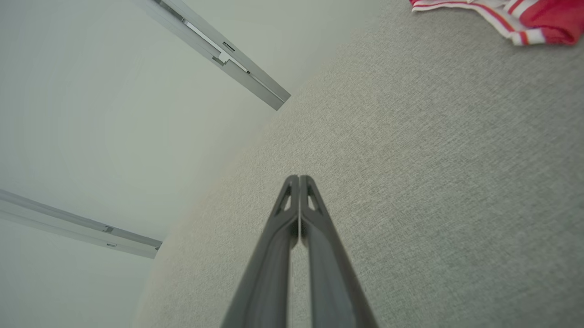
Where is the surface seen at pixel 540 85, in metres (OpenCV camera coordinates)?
(0.154, -0.047, 0.131)

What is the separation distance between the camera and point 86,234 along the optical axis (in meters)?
0.976

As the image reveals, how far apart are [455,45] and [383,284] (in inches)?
8.01

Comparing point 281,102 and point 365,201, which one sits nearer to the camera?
point 365,201

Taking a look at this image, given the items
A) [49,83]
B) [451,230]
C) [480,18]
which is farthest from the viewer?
[49,83]

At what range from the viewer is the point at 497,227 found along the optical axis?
12.0cm

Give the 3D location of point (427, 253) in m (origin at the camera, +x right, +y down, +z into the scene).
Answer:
(0.085, 0.057, 0.139)

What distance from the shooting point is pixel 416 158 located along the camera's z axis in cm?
16.9

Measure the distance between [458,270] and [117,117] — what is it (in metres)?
0.928

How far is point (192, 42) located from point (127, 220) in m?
0.927

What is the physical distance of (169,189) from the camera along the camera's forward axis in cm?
96.3

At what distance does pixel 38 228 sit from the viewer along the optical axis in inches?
34.09

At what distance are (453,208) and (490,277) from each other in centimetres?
4.0

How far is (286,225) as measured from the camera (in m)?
0.076

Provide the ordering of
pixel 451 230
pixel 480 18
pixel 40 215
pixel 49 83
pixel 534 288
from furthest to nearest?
pixel 40 215 → pixel 49 83 → pixel 480 18 → pixel 451 230 → pixel 534 288

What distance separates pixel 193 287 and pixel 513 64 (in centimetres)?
43.4

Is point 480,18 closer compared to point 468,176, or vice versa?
point 468,176

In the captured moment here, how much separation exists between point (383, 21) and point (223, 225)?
376mm

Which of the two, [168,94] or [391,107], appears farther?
[168,94]

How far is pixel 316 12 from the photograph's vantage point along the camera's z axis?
595 mm

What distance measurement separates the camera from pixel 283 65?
0.677m

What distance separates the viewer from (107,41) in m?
0.593

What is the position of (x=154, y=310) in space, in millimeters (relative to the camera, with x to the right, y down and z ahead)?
(-258, 283, 416)
